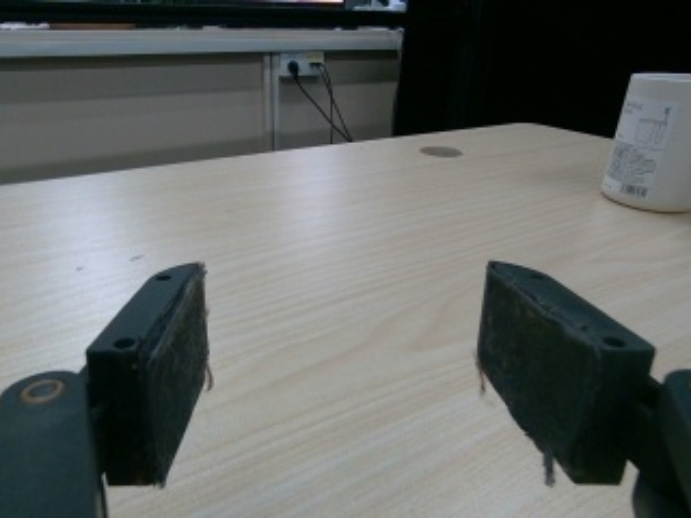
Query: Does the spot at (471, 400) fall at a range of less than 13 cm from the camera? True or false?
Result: false
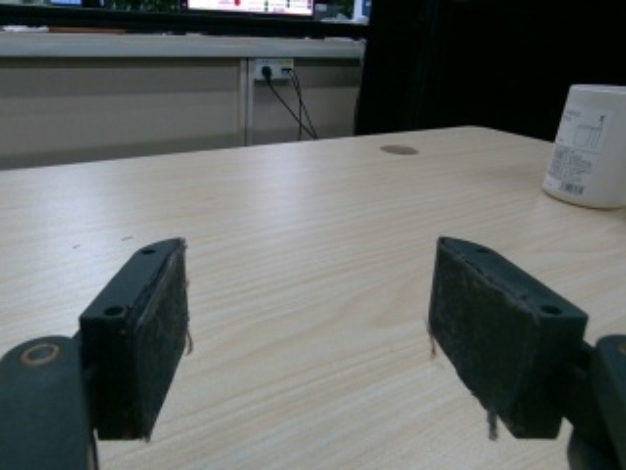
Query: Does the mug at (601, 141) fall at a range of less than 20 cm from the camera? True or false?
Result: false
